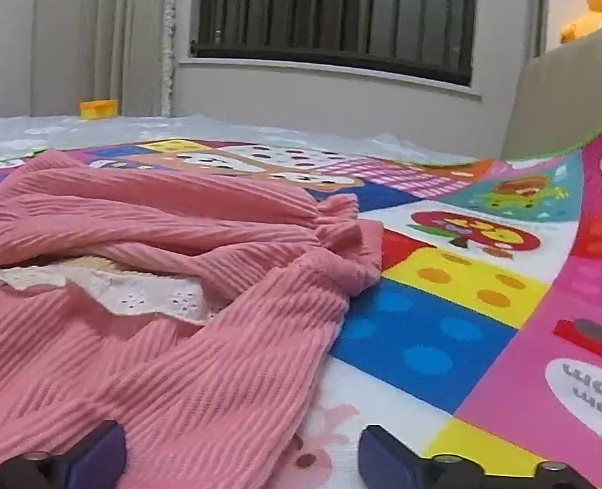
[INFO] pixel (600, 472) depth beyond pixel (554, 483) (millimetres): 66
[INFO] pixel of the mat: (528, 336)
